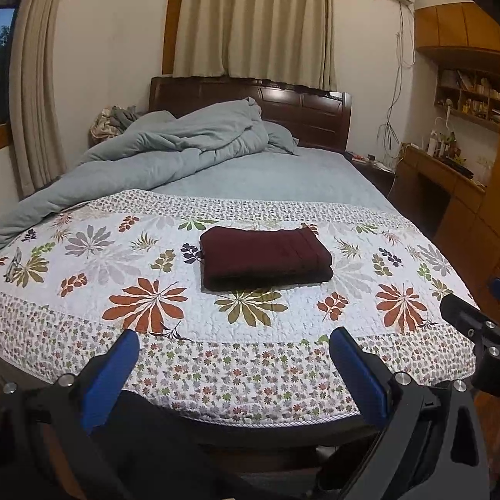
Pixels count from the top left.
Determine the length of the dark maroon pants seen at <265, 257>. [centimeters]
Around 32.0 cm
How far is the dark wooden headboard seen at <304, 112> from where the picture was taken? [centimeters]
Around 170.9 cm
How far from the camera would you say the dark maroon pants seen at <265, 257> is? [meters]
Around 0.552 m
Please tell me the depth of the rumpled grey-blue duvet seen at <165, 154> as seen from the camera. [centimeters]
Around 108.1 cm
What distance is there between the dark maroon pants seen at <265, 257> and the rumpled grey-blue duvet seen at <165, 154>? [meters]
Around 0.861 m
